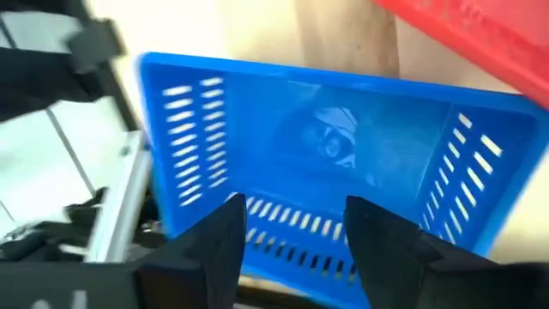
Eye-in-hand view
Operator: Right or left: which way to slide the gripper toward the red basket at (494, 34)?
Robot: Right.
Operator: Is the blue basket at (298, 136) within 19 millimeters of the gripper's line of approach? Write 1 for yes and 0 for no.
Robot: 1
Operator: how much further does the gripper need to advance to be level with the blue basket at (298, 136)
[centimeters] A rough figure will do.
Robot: 7 centimeters.
